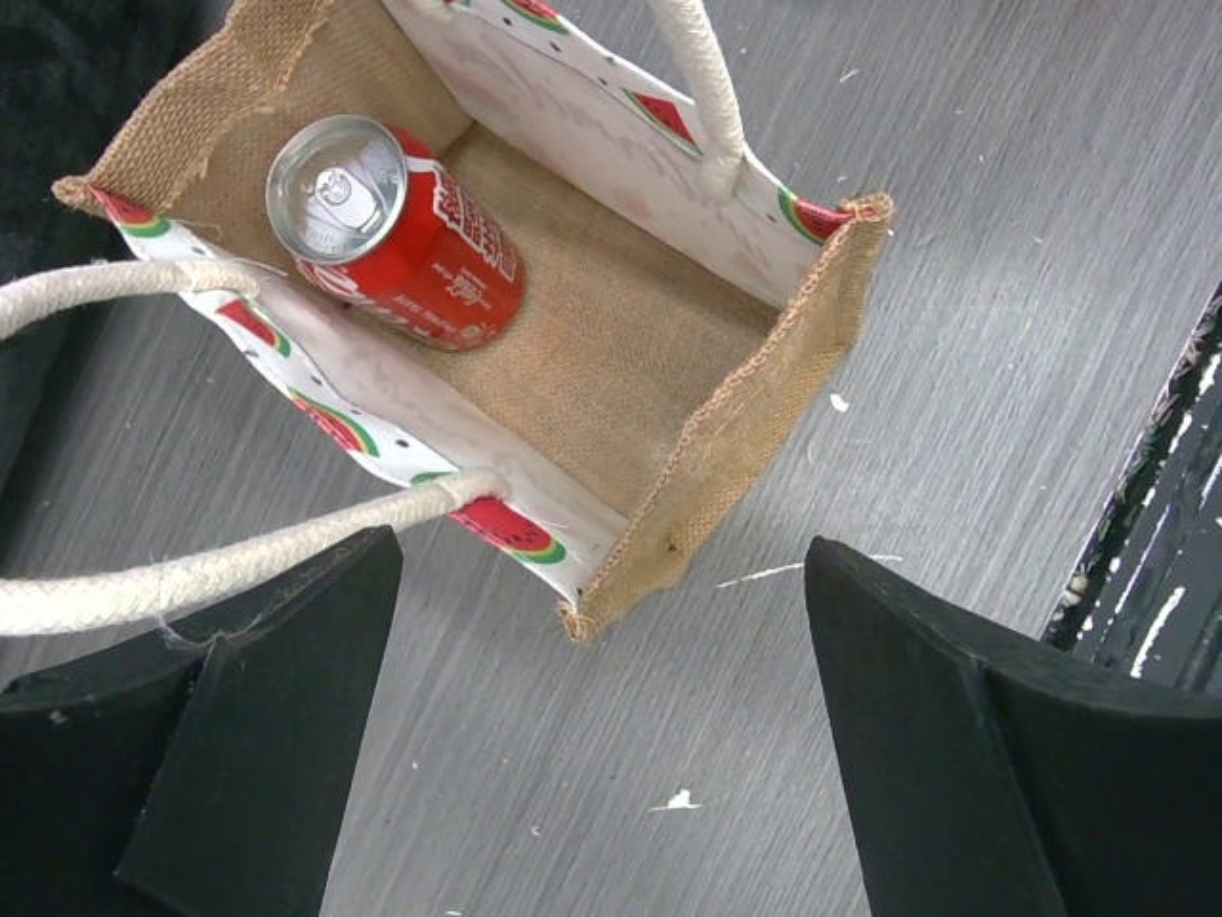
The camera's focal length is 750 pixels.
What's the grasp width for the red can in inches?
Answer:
2.4 inches
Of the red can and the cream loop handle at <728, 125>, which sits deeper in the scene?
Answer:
the red can
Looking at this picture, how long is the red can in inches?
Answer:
4.5 inches
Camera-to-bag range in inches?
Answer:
13.5 inches
